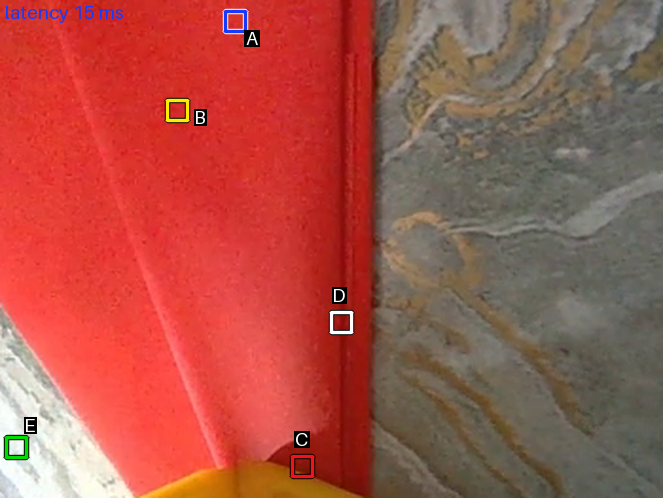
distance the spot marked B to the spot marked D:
1.2 in
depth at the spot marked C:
3.4 in
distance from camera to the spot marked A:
3.0 in
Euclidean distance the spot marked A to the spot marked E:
3.2 in
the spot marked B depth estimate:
3.3 in
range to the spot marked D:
3.2 in
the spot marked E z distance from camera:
4.6 in
